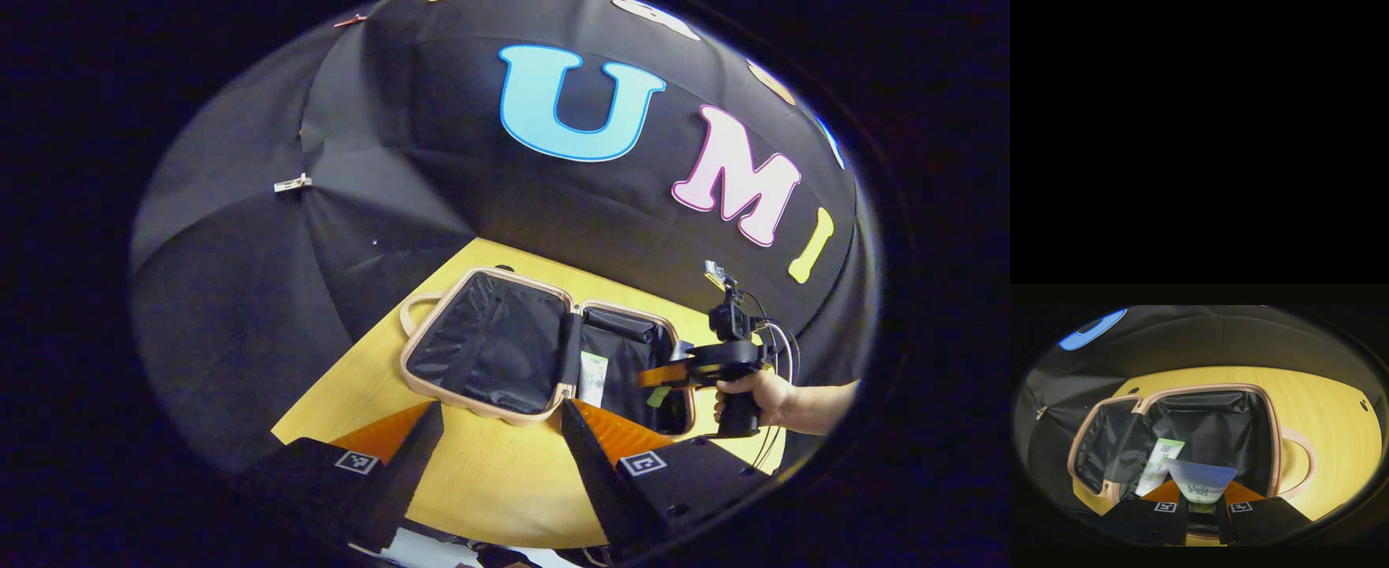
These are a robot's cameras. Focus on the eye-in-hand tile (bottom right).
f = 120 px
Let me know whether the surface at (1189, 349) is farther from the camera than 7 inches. yes
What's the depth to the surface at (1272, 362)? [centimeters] about 27.3 centimeters
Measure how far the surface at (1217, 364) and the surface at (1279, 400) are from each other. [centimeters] about 24.9 centimeters
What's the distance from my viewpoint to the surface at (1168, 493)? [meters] about 0.087 meters
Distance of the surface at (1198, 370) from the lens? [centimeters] about 37.2 centimeters
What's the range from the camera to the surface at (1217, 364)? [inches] about 14.3 inches
